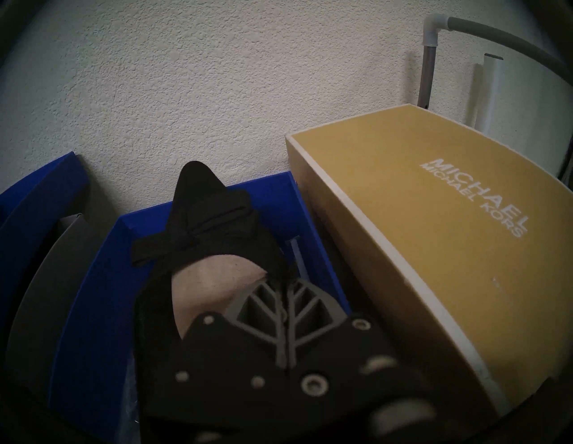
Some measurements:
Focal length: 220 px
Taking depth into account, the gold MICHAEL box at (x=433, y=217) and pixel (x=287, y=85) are 19.1 cm apart.
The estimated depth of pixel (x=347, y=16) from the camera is 18.2 cm.
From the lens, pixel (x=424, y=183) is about 11.7 cm away.
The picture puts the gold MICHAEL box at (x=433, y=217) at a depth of 9.8 cm.
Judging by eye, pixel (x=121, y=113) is 18.5 cm from the camera.
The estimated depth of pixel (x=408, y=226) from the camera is 9.7 cm.
